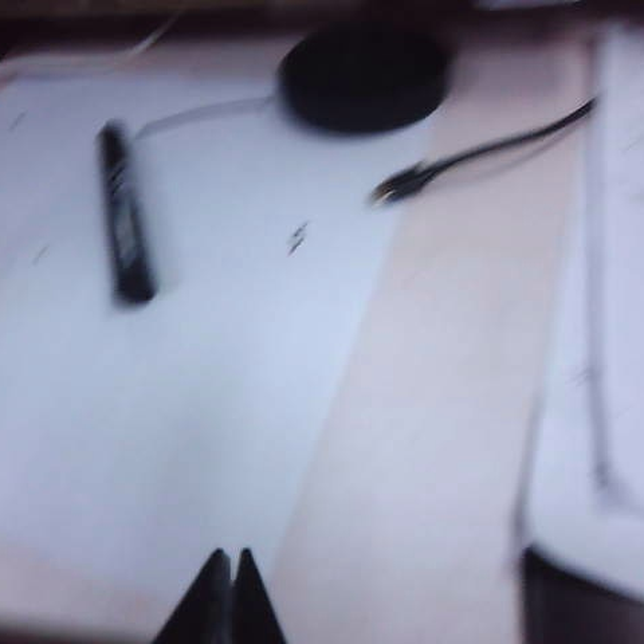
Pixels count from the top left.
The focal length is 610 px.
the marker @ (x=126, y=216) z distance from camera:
29.1 cm
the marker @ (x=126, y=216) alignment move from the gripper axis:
7.5 cm to the left, 2.8 cm down
